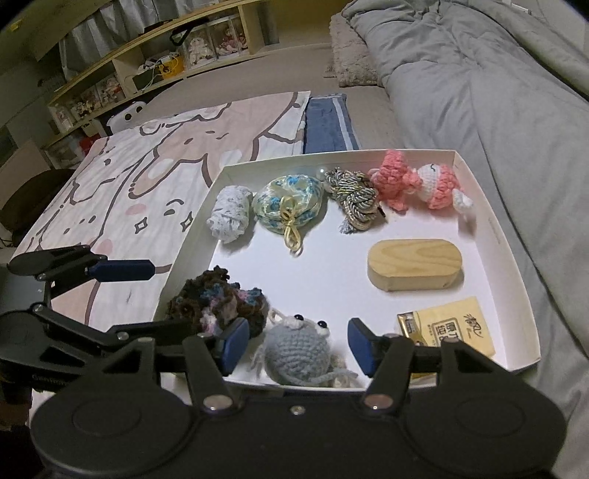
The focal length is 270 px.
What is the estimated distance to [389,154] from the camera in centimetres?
27.6

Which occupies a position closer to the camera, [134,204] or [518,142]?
[518,142]

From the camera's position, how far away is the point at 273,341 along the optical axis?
0.182 meters

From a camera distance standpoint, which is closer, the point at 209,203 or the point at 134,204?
the point at 209,203

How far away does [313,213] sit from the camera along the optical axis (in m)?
0.306

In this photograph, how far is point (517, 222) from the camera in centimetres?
19.6

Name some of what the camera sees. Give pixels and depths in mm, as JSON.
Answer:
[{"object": "wooden oval block", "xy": [414, 265], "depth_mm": 228}, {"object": "tray", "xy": [489, 220], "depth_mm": 224}, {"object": "yellow packet", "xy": [449, 330], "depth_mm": 182}, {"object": "grey crochet creature", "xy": [296, 352], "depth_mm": 174}]

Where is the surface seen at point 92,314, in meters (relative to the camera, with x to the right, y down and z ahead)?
(-0.280, 0.081, 0.281)

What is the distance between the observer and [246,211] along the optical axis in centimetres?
31.8

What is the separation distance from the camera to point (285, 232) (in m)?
0.286

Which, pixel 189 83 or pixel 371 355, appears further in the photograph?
pixel 189 83

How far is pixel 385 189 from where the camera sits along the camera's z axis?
0.290 metres

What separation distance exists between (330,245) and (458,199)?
147 mm

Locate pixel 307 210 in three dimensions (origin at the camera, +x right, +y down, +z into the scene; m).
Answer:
(0.007, -0.049, 0.298)

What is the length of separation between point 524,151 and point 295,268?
10.89 inches

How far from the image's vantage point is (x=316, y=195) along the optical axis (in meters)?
0.307

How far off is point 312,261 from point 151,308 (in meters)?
0.195

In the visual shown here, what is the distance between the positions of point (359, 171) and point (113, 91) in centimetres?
155.8
